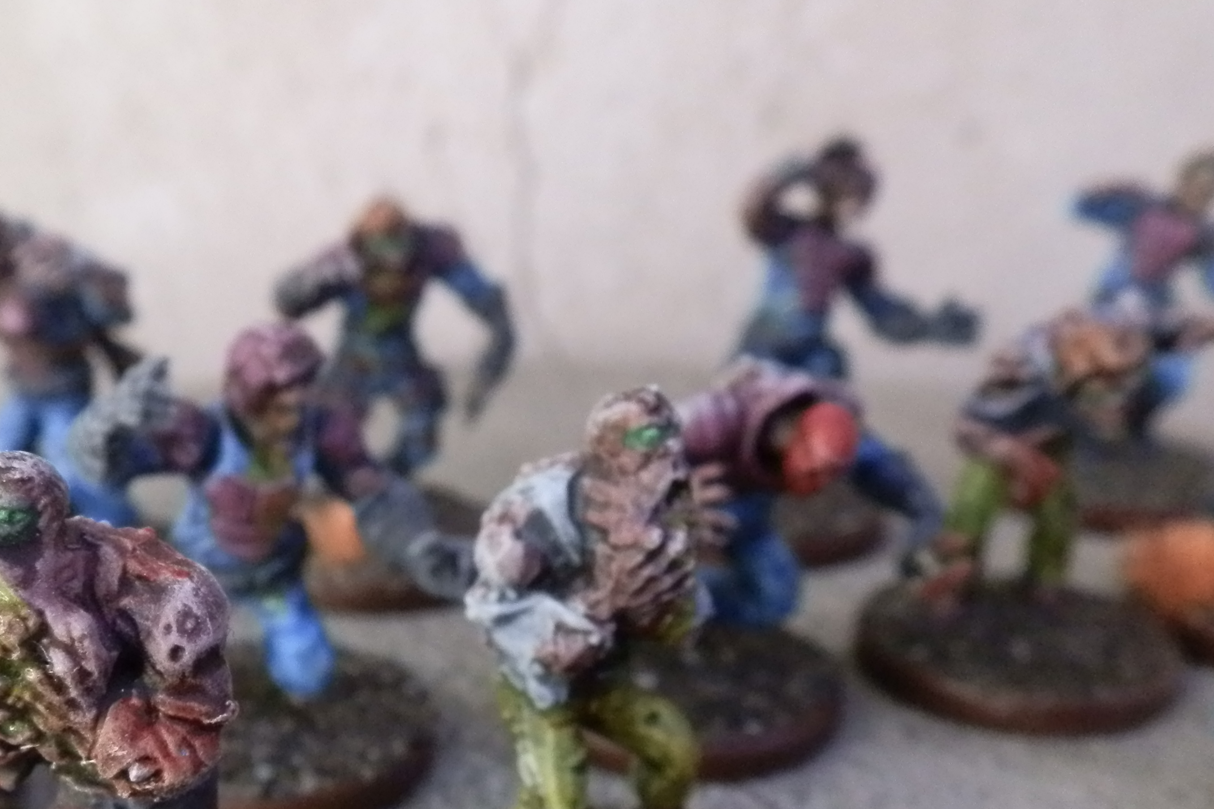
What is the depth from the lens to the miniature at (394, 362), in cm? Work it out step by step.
Opposite edges: (325, 247), (472, 420)
Physical span across the line of sight ~ 2.0 cm
Span in pixels = sqrt((472 - 325)**2 + (420 - 247)**2) = 227 px
Focal length ~ 1550 px
Distance from the camera = focal length * physical span / span in pixels = 1550 * 2.0 / 227 = 13.7 cm
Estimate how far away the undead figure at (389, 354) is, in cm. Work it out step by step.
Opposite edges: (334, 241), (477, 416)
Physical span across the line of sight ~ 2.0 cm
Span in pixels = sqrt((477 - 334)**2 + (416 - 241)**2) = 226 px
Distance from the camera = focal length * physical span / span in pixels = 1550 * 2.0 / 226 = 13.7 cm
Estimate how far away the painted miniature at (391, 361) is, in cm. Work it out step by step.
Opposite edges: (334, 240), (476, 416)
Physical span across the line of sight ~ 2.0 cm
Span in pixels = sqrt((476 - 334)**2 + (416 - 240)**2) = 226 px
Distance from the camera = focal length * physical span / span in pixels = 1550 * 2.0 / 226 = 13.7 cm
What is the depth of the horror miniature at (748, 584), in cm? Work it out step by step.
Opposite edges: (761, 359), (729, 778)
Physical span across the line of sight ~ 3.1 cm
Span in pixels = sqrt((761 - 729)**2 + (778 - 359)**2) = 420 px
Distance from the camera = focal length * physical span / span in pixels = 1550 * 3.1 / 420 = 11.4 cm
